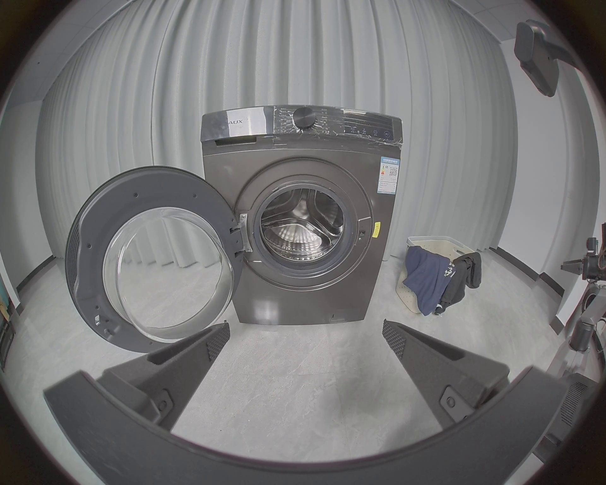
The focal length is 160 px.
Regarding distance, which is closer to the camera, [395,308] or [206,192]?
[206,192]

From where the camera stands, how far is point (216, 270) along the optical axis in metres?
1.111

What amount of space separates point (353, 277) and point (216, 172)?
583 millimetres

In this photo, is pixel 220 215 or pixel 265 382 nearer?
pixel 220 215

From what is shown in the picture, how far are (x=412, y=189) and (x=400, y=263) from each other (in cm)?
58.1

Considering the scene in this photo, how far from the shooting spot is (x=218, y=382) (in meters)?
0.450

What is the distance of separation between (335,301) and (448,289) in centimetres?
56.2

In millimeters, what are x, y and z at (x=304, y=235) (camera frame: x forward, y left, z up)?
(833, -10, 31)

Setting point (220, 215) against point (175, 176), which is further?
point (220, 215)

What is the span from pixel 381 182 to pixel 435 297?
57.8 centimetres

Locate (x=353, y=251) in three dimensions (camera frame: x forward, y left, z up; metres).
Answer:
(0.554, -0.174, -0.035)

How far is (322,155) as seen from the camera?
0.413 metres

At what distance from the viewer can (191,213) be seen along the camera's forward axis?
1.080 feet

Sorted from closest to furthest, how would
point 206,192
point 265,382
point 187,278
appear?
point 206,192
point 265,382
point 187,278

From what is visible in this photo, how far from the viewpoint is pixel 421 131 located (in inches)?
32.67

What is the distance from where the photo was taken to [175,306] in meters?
0.762

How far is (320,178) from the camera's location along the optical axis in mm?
451

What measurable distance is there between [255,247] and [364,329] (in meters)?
0.614

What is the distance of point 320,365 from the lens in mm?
545

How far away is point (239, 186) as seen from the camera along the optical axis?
445 mm

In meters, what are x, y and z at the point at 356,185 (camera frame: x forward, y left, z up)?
(0.458, -0.160, 0.166)

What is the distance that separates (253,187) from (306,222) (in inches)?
14.58

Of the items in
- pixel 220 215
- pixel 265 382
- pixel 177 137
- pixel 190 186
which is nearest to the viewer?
pixel 190 186
